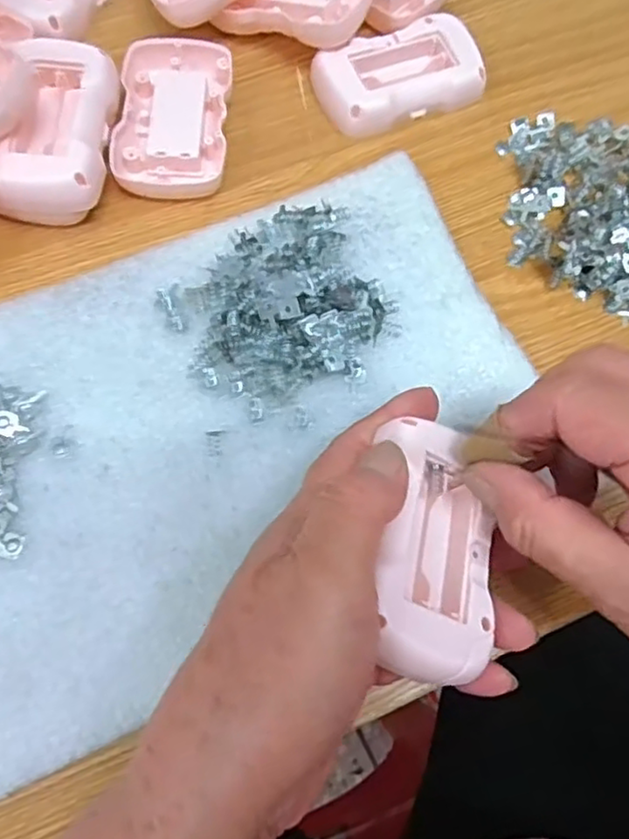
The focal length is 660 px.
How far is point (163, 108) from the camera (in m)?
0.32
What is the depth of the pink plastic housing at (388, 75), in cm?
34.6
